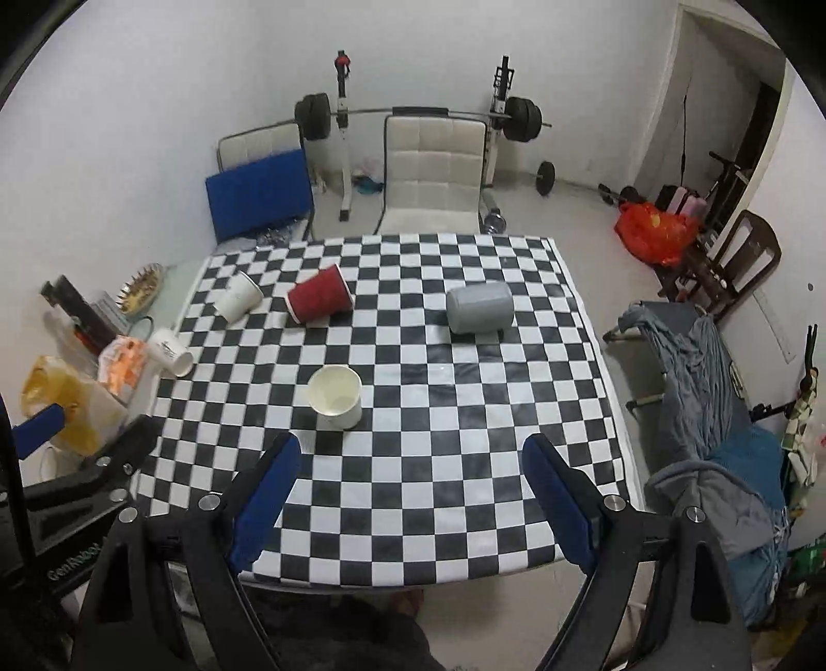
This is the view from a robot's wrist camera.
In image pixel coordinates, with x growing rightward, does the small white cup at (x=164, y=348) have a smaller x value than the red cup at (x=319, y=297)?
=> yes
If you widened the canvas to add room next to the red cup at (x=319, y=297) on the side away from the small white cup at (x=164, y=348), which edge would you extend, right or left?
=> right
